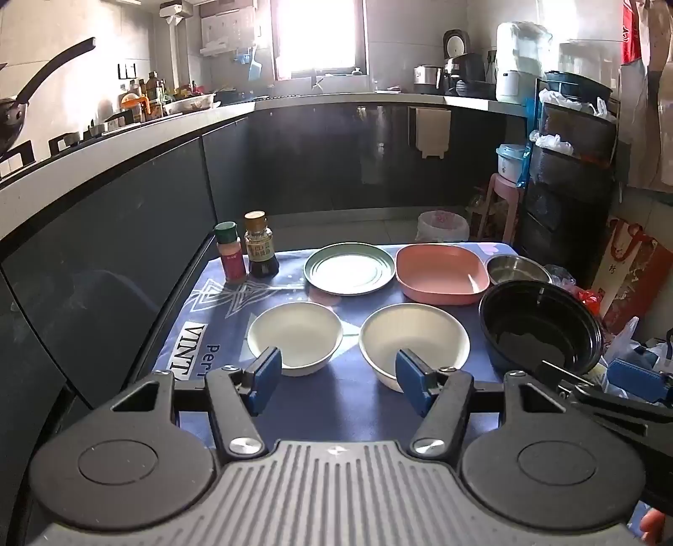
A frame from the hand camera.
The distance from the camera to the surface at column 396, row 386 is 11.6 inches.
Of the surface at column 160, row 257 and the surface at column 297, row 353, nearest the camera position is the surface at column 297, row 353.
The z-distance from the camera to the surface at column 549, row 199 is 37.0 inches.
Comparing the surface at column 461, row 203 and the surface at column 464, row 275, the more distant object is the surface at column 461, row 203.
